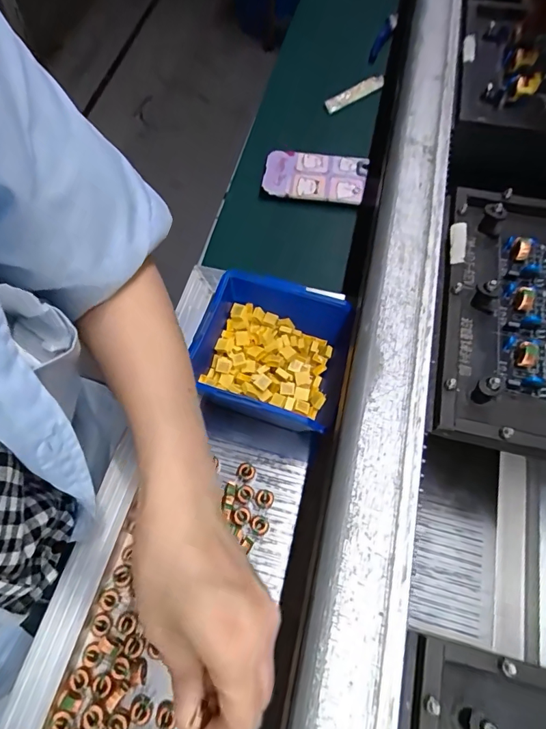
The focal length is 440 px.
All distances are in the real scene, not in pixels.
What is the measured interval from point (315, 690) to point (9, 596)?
16.0 centimetres

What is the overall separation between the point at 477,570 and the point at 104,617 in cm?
28.8

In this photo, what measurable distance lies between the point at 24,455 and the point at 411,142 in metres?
0.41

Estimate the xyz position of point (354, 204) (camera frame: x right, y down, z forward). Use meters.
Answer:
(0.096, -0.190, 0.537)

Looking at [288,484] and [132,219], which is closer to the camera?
[132,219]

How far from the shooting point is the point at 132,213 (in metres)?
0.27

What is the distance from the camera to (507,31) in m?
0.54

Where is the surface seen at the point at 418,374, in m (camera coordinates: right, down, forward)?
(0.098, 0.007, 0.305)

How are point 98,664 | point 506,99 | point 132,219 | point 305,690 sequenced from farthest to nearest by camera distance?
point 506,99 > point 98,664 > point 132,219 > point 305,690

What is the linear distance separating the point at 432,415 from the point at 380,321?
0.07 meters

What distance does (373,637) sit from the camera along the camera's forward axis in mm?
227

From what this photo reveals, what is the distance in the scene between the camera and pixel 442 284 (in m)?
0.35

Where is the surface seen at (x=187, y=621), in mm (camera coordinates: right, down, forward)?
(-38, 116, 195)

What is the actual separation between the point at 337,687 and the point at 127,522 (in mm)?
207

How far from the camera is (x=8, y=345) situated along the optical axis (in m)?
0.19

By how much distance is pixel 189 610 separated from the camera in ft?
0.64

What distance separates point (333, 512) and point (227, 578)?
0.08 m

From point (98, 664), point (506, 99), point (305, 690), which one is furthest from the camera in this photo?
point (506, 99)

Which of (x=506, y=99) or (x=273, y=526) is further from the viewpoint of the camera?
(x=506, y=99)

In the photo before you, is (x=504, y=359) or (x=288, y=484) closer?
(x=504, y=359)

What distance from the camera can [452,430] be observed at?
289mm

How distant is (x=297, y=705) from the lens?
21.4cm

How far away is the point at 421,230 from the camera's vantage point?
1.193 ft
